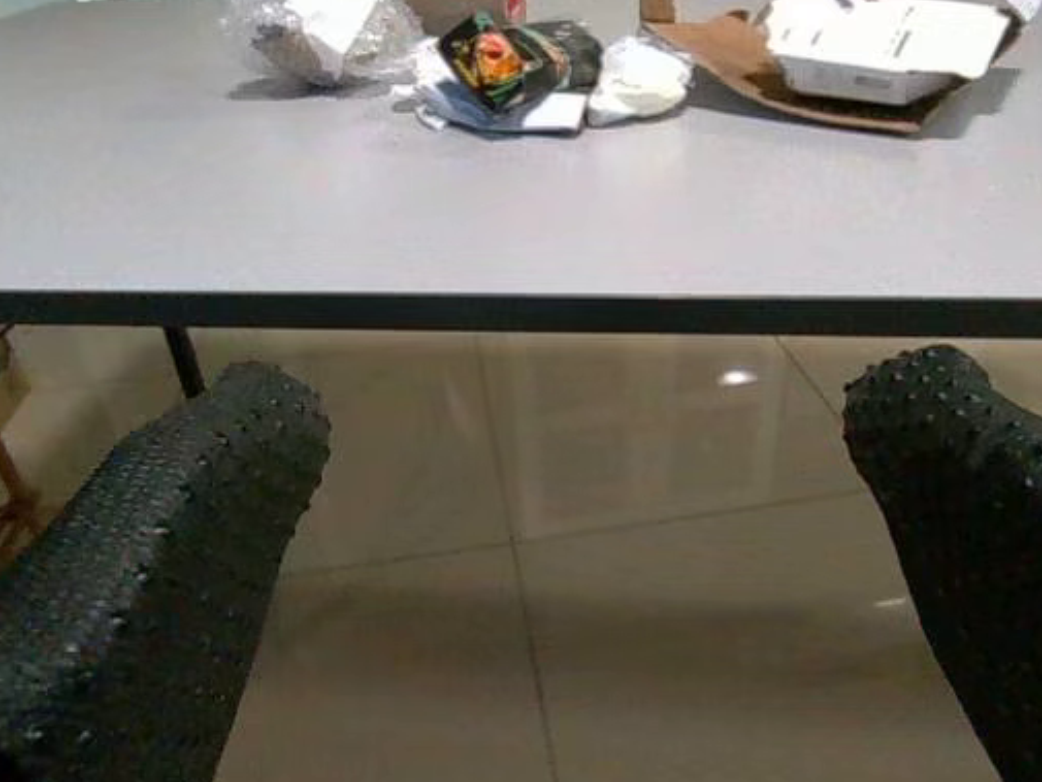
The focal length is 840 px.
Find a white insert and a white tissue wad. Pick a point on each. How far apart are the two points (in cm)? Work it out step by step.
White insert: pixel (857, 34), depth ≈ 41.1 cm
White tissue wad: pixel (634, 79), depth ≈ 43.0 cm
Difference in the image plane ≈ 10.9 cm
Depth difference = 43.0 - 41.1 = 1.9 cm
Distance = √(difference in the image plane² + depth difference²) = √(10.9² + 1.9²) = 11.1 cm
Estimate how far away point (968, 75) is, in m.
0.379
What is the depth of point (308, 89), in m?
0.527
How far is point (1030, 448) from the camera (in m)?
0.074
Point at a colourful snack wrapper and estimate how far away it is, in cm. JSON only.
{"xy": [510, 56], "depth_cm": 40.8}
